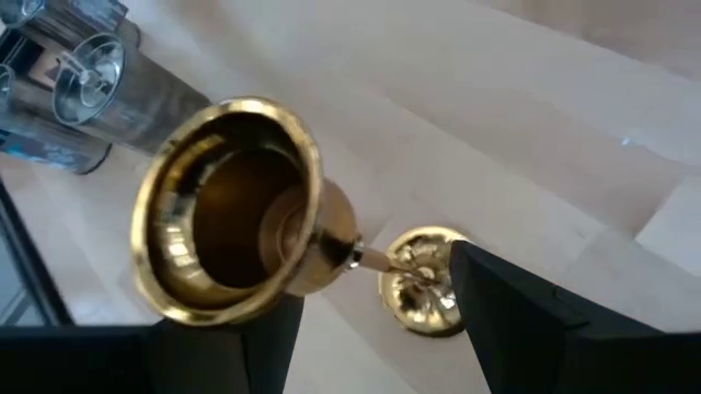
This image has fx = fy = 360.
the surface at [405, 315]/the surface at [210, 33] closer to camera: surface at [405, 315]
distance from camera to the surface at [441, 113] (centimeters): 24.5
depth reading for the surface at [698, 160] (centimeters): 18.5
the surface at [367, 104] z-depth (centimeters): 26.9
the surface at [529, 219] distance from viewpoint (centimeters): 20.8
